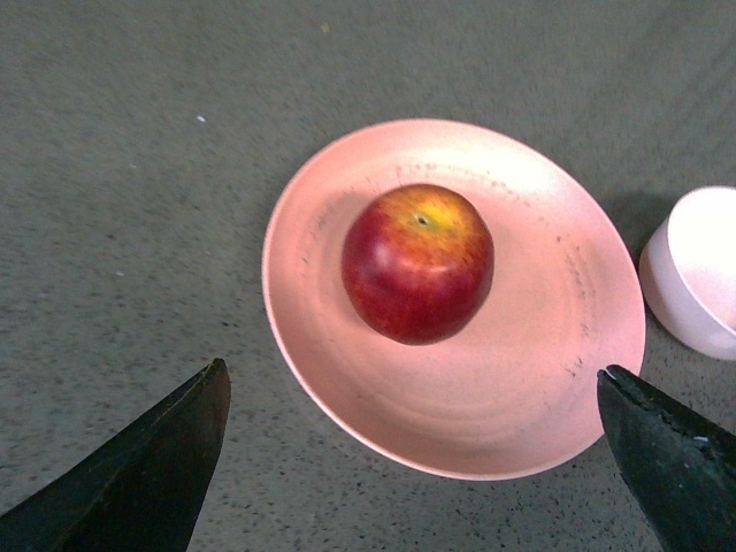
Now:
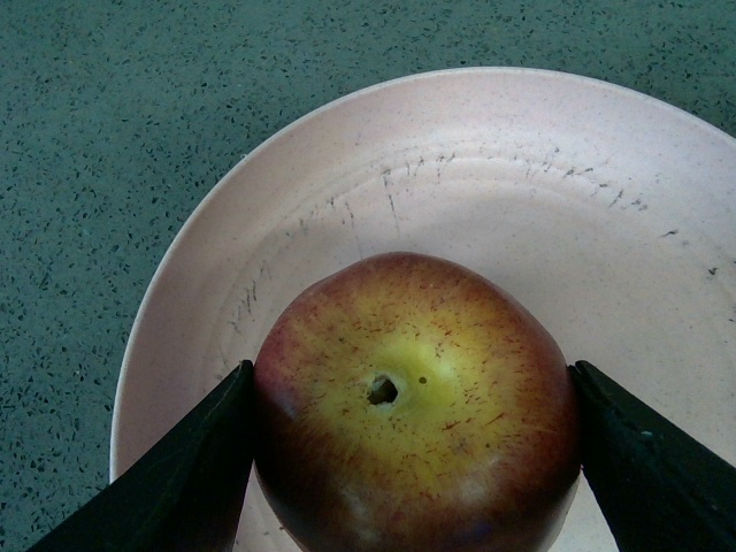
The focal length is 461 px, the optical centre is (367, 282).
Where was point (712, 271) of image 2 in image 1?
[558, 238]
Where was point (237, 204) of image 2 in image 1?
[322, 168]
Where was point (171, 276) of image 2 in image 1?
[289, 197]
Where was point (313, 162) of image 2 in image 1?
[362, 155]
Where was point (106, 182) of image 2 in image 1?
[224, 150]
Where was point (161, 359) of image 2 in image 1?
[281, 239]
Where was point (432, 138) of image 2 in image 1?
[424, 155]
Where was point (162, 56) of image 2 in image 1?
[257, 85]
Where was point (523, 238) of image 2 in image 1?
hidden
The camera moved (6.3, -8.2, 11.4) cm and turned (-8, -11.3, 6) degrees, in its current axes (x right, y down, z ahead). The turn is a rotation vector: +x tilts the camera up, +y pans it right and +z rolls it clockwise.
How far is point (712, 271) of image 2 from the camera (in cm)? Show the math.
Same point in image 1: (558, 238)
Lens distortion: small
With the camera's turn undone = (558, 238) rotated by (8, 11.3, -6) degrees = (673, 135)
Shift in y = 135 − 271 = -136 px
Pixels from centre = 135 − 282 = -147 px
Depth = (focal length × move down − pixels from centre × move ahead) ÷ shift = (461 × (-8.2) − (-147) × 11.4) ÷ (-136) = (-3780.2 − (-1675.8)) ÷ (-136) = -2104.4 ÷ (-136) = 15.5 cm
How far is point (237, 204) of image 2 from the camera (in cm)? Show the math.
Same point in image 1: (322, 168)
Lens distortion: small
With the camera's turn undone = (322, 168) rotated by (8, 11.3, -6) degrees = (398, 98)
Shift in x = 398 − 237 = 161 px
Pixels from centre = 398 − 367 = 31 px
Depth = (focal length × move right − pixels from centre × move ahead) ÷ shift = (461 × 6.3 − 31 × 11.4) ÷ 161 = (2904.3 − 353.4) ÷ 161 = 2550.9 ÷ 161 = 15.8 cm
